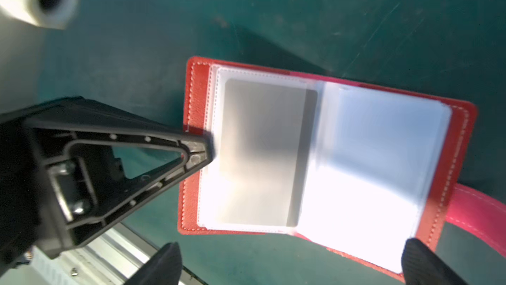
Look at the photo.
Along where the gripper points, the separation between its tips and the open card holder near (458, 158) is 0.04 metres.
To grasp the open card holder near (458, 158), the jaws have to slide right.
